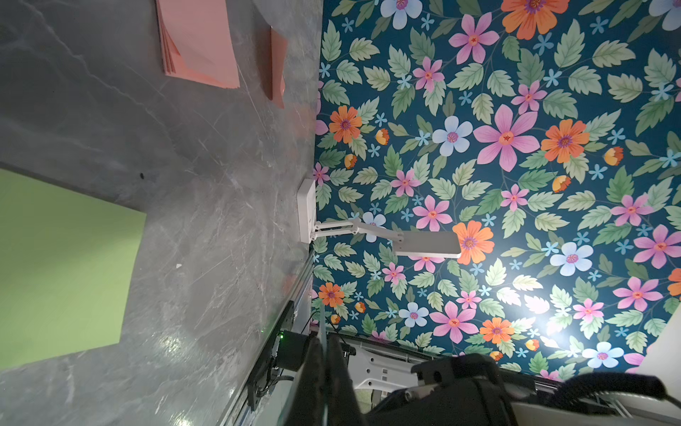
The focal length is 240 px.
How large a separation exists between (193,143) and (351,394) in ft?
0.694

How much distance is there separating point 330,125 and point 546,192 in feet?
1.837

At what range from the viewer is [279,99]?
341 millimetres

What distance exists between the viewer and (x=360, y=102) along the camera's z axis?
1.996ft

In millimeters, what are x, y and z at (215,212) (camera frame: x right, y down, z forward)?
(-116, -2, 243)

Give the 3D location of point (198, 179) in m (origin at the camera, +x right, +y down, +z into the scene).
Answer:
(-0.117, -0.030, 0.214)

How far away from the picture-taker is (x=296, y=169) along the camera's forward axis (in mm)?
482

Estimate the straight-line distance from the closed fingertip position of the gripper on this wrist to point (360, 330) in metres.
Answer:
0.811

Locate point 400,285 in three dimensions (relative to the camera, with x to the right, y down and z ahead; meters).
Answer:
(0.223, 0.207, 0.747)

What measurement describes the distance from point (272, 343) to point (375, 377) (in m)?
0.195

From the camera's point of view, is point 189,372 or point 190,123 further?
point 189,372

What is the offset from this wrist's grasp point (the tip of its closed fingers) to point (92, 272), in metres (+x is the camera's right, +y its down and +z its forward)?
(-0.134, -0.020, 0.039)

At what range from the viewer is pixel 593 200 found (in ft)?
1.855

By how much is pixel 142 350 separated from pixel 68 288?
7.9 cm

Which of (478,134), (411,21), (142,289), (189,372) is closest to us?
(142,289)

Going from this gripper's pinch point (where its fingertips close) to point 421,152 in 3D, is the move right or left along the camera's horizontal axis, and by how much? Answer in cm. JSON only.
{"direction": "right", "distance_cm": 23.8}

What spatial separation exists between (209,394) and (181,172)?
24.4cm

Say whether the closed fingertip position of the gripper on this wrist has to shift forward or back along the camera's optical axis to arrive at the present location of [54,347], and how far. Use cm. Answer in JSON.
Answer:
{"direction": "forward", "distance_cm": 2.9}

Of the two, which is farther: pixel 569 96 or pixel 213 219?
pixel 569 96

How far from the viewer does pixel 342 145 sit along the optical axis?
2.138 feet

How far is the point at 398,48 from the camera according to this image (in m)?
0.554

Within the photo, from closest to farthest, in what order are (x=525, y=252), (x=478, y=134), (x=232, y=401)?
(x=232, y=401), (x=478, y=134), (x=525, y=252)

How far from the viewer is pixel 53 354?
12.4cm

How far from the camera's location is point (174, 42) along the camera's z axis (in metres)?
0.163

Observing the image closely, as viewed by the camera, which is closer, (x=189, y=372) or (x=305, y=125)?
(x=189, y=372)

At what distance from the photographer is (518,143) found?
0.561 metres

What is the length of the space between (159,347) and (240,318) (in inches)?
5.49
